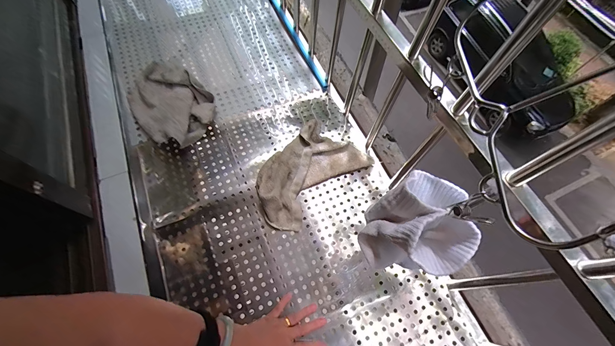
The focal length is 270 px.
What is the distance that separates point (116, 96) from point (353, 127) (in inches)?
26.32

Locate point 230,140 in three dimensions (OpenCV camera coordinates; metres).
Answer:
(-0.189, -0.079, 0.662)

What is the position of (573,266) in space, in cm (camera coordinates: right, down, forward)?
(29.5, 10.3, 30.1)

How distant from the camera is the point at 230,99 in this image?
0.725m

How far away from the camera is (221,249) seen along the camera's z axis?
1.827 ft

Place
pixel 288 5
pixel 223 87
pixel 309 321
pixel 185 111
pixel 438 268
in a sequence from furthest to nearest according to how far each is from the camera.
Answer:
pixel 288 5 > pixel 223 87 > pixel 185 111 > pixel 309 321 > pixel 438 268

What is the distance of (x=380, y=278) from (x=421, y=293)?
0.083 metres

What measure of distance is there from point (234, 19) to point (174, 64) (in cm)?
24.4

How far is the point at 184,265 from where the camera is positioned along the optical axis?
0.541m

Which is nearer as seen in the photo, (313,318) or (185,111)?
(313,318)

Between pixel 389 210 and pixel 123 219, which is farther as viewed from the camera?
pixel 123 219

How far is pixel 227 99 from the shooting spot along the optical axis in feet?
2.382

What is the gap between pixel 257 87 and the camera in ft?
2.458

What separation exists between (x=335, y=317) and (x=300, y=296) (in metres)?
0.078

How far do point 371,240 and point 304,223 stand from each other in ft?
0.940

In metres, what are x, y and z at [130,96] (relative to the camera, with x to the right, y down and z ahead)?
(-0.458, -0.199, 0.700)

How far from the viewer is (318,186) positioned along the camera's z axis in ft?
2.040

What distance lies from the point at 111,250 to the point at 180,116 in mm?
320

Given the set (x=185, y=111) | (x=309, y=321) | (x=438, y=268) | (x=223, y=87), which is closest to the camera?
(x=438, y=268)

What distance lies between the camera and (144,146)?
2.133 feet

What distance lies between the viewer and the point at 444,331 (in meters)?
0.508

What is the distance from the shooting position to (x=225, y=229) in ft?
1.882

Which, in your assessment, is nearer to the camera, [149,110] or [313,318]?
[313,318]
